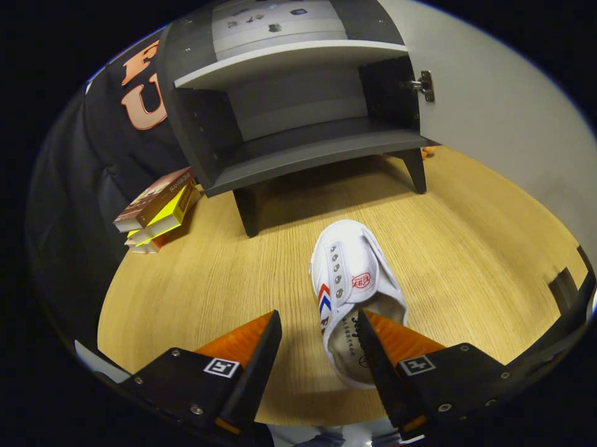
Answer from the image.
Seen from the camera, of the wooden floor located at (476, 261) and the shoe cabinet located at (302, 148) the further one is the shoe cabinet.
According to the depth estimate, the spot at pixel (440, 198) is 296 millimeters from the camera.
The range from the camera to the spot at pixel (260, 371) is 80 millimeters.
